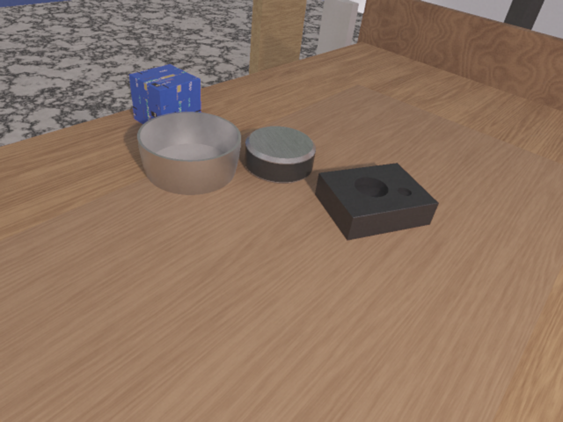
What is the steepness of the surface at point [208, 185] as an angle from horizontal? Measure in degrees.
80 degrees

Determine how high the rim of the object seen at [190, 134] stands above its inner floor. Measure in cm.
4.1 centimetres

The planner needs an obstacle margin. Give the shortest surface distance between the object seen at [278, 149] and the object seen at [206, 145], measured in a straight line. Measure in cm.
0.8 centimetres

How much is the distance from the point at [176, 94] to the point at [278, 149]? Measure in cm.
15.8 centimetres

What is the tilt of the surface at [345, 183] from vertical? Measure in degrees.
90 degrees

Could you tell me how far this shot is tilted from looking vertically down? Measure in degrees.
52 degrees

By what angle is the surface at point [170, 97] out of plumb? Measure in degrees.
0 degrees

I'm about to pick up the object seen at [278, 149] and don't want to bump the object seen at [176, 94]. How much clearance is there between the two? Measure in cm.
10.3 centimetres

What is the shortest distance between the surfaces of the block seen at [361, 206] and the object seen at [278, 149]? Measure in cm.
2.6 centimetres

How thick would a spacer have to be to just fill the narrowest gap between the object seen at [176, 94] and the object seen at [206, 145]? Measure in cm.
2.8 centimetres

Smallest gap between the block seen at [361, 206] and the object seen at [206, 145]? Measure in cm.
9.3 centimetres

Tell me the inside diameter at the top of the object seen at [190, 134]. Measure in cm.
10.8 centimetres

